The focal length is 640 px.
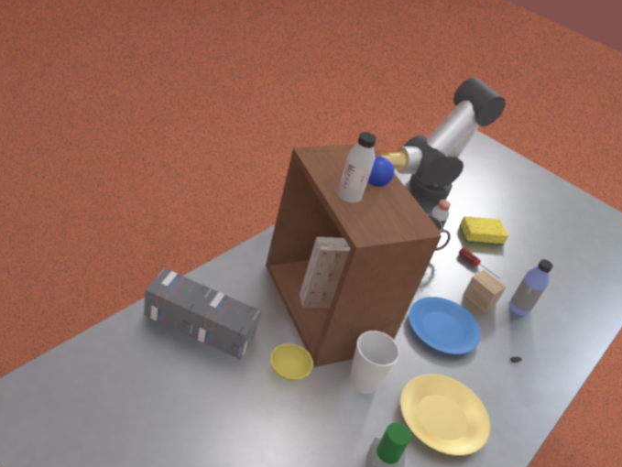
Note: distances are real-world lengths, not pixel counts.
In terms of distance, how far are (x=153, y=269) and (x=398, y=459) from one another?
1447 millimetres

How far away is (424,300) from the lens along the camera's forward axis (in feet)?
4.809

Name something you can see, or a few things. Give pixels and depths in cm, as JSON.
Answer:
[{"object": "block", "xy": [484, 290], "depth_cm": 148.1}, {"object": "screwdriver", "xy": [472, 259], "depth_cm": 161.2}, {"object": "bowl", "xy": [291, 362], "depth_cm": 126.7}, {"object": "ball", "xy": [381, 172], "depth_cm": 117.1}]

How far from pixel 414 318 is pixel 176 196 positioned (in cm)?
150.0

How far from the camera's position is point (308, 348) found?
1.292 meters

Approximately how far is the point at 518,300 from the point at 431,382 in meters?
0.349

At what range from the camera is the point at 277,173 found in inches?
115.01

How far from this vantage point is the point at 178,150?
2.891 meters

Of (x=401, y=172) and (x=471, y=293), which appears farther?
(x=401, y=172)

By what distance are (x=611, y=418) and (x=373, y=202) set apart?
5.224ft

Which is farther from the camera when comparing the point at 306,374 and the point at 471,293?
the point at 471,293

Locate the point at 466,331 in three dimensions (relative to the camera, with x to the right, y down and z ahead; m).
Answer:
(0.344, 0.218, 1.430)

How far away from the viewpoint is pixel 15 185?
8.162ft

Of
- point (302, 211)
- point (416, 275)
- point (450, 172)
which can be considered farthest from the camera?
point (450, 172)

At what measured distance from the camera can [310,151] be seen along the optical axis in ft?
4.108

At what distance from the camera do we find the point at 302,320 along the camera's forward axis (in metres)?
1.337

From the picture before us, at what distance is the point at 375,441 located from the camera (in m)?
1.115

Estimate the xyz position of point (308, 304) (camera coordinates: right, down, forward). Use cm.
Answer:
(-0.6, 15.1, 136.1)
